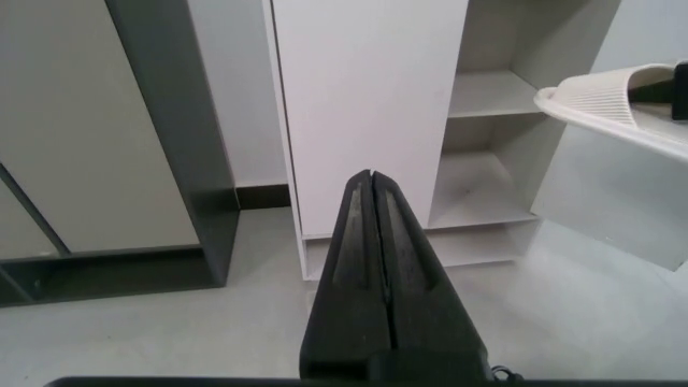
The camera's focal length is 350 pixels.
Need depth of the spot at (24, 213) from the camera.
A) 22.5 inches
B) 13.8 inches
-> A
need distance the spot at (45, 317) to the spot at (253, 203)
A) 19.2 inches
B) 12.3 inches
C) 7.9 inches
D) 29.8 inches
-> A
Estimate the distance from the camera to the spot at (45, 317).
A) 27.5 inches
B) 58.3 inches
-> A
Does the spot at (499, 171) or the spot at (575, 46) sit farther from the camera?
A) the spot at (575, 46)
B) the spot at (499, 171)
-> B
